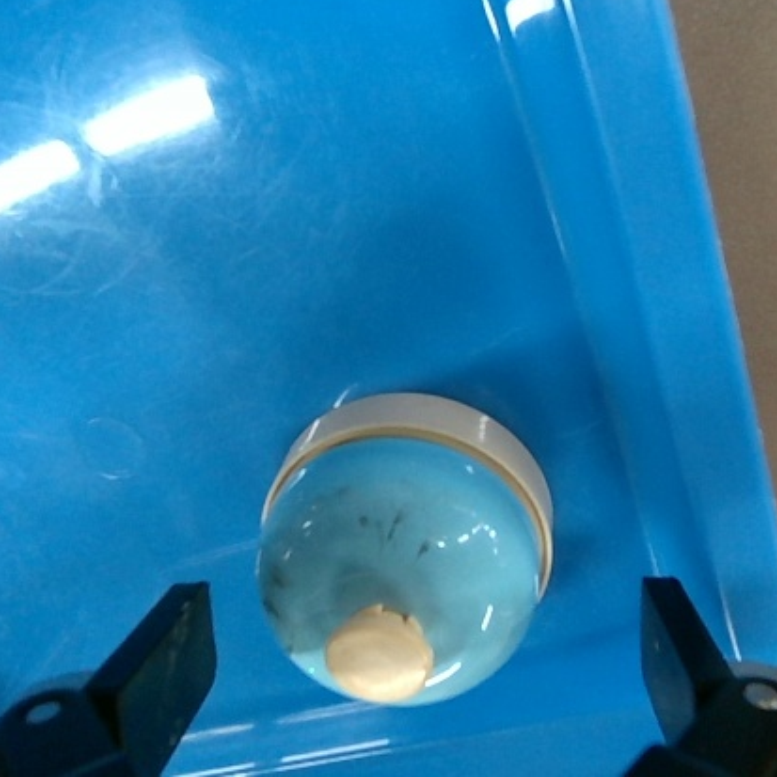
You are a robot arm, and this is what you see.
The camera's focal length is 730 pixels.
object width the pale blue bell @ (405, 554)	0.060 meters
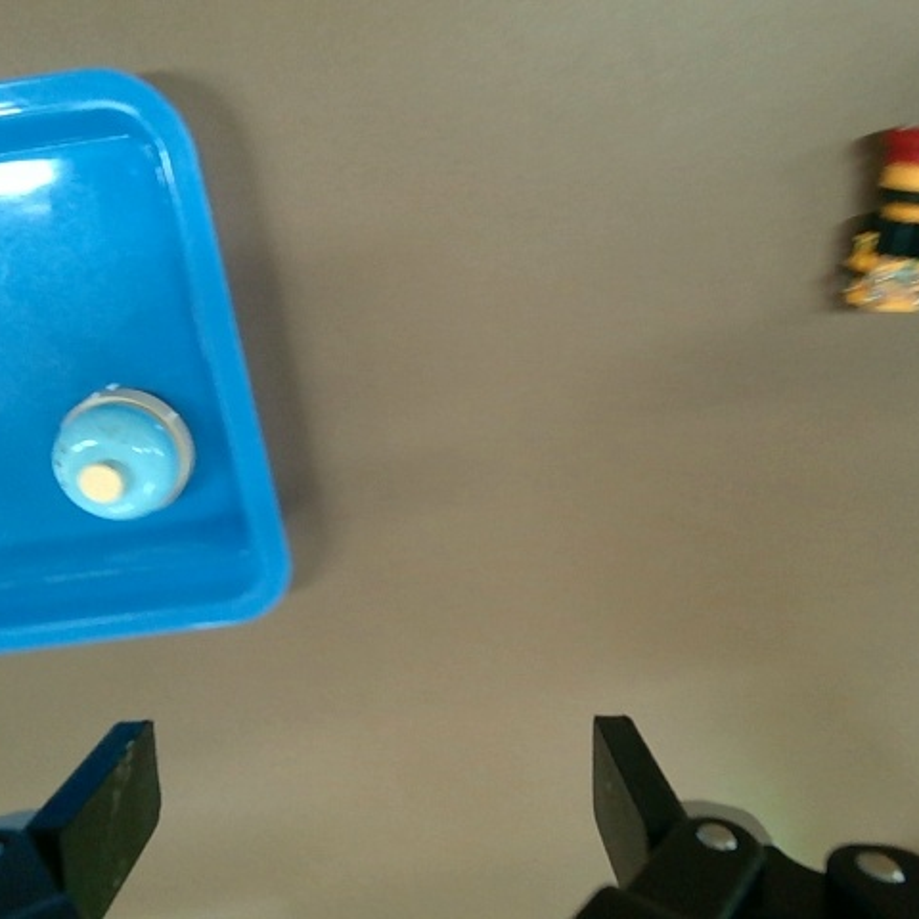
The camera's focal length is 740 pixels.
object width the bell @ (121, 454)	0.063 meters
